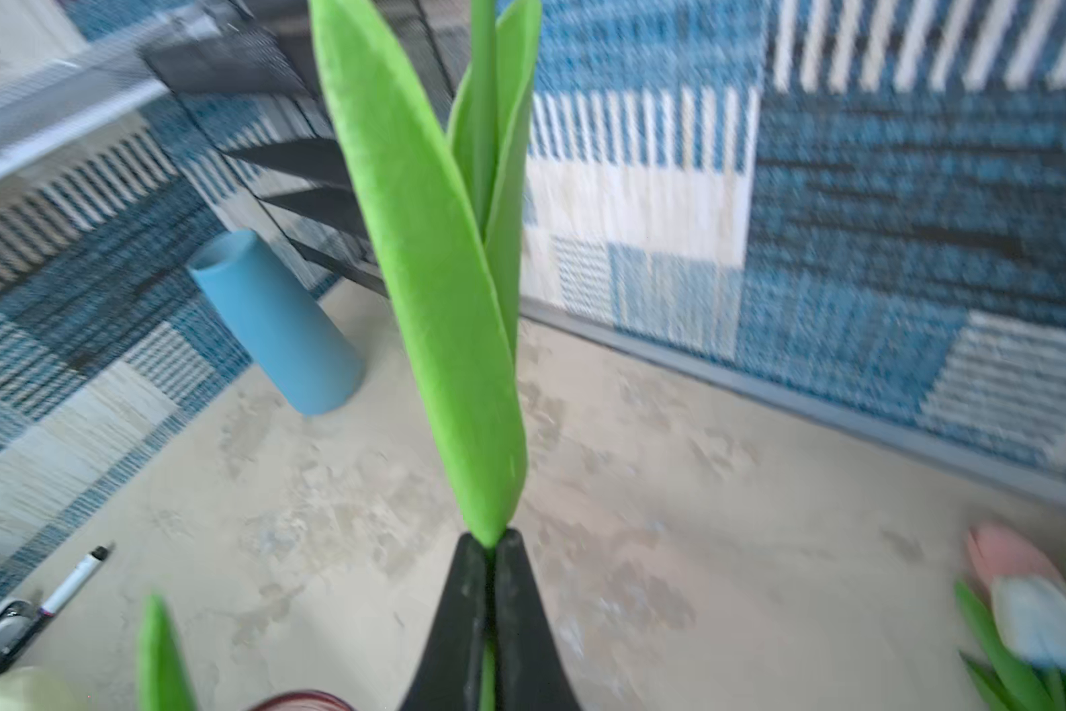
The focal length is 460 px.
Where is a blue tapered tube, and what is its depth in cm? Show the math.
Pixel: (269, 312)
Edges: (211, 241), (343, 402)
Size in the image = sqrt((343 - 211)**2 + (402 - 241)**2) = 208 px
Real size ~ 22.5 cm
Distance = focal length * real size / size in the image = 460 * 22.5 / 208 = 49.8 cm
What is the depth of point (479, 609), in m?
0.072
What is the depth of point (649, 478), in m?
0.399
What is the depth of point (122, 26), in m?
0.546
